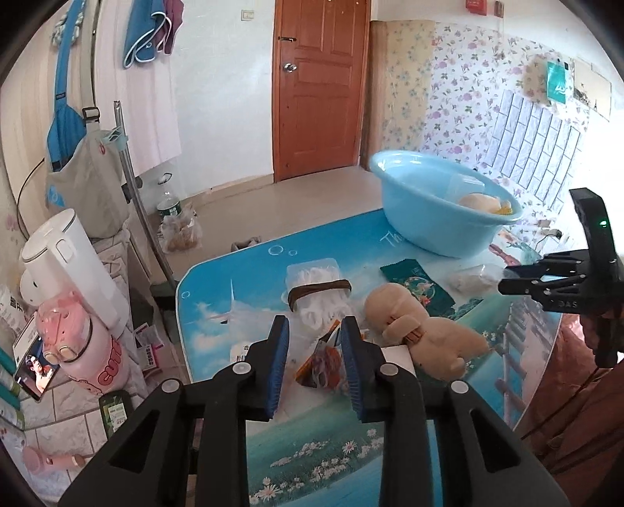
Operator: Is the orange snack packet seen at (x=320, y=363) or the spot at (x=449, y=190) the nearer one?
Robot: The orange snack packet seen at (x=320, y=363)
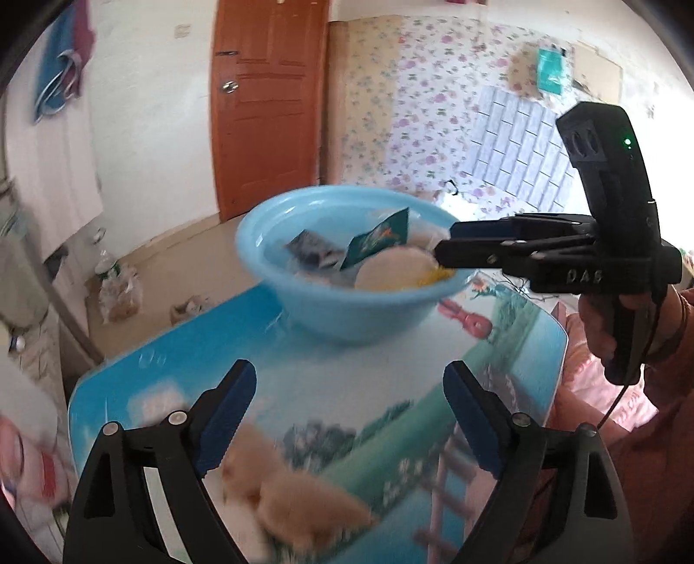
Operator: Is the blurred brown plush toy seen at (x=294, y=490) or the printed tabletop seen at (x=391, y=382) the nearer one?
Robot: The blurred brown plush toy
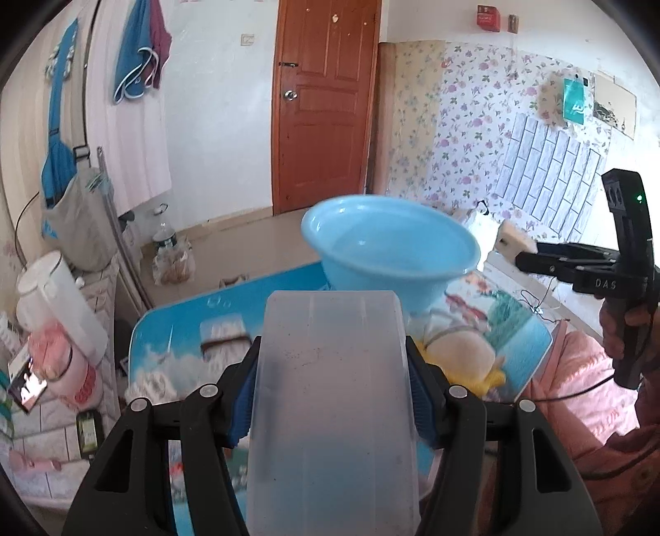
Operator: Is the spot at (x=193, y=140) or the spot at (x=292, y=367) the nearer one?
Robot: The spot at (x=292, y=367)
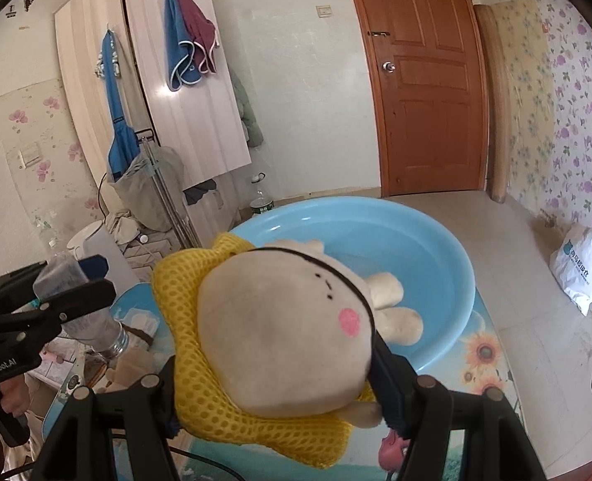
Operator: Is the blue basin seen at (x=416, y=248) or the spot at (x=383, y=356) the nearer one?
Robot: The spot at (x=383, y=356)
